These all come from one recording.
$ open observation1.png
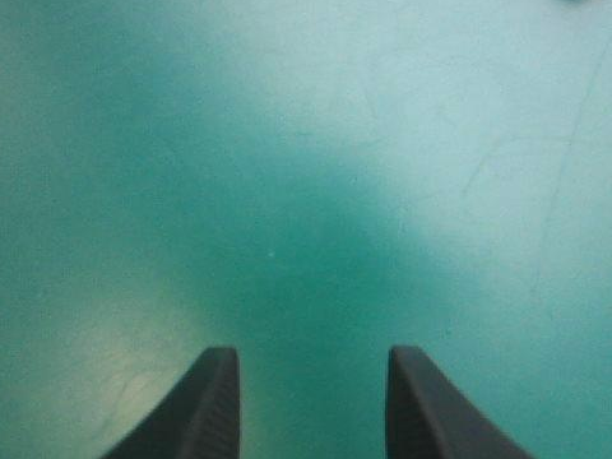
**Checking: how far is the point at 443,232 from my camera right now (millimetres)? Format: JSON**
{"result_mm": 227}

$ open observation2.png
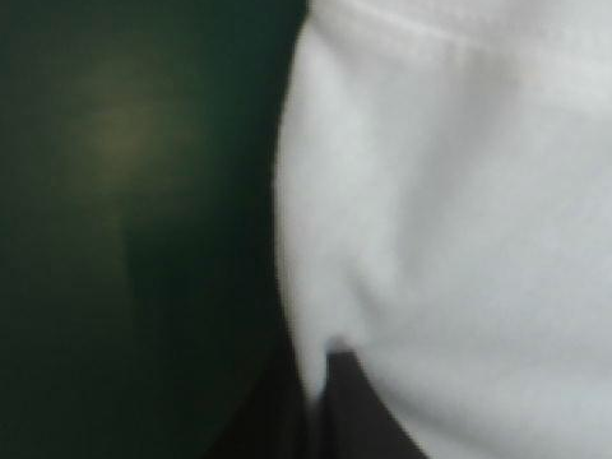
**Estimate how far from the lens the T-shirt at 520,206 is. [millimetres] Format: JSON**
{"result_mm": 123}

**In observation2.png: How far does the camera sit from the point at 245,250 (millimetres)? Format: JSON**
{"result_mm": 123}

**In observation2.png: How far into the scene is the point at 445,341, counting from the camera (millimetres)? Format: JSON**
{"result_mm": 126}

